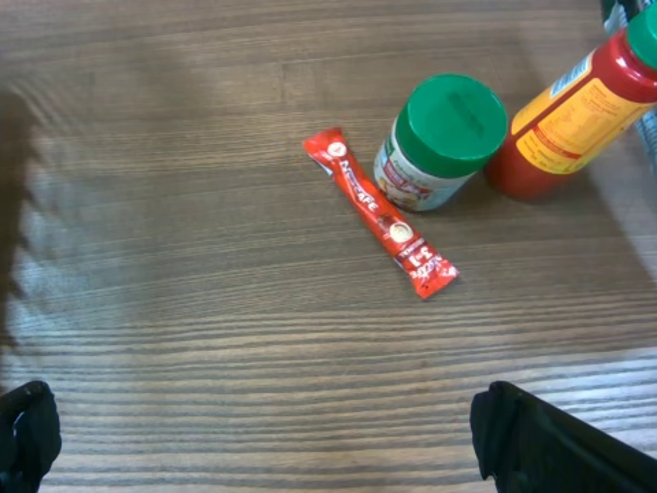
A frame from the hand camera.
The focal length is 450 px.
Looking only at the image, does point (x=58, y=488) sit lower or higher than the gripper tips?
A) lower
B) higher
A)
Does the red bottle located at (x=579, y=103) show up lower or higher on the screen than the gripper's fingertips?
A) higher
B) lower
A)
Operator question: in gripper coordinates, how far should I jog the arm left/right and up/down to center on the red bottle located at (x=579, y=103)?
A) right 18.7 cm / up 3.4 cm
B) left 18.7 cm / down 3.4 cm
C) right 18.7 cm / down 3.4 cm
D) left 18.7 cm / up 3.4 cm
A)
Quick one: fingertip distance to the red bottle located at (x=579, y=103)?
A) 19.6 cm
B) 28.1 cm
B)
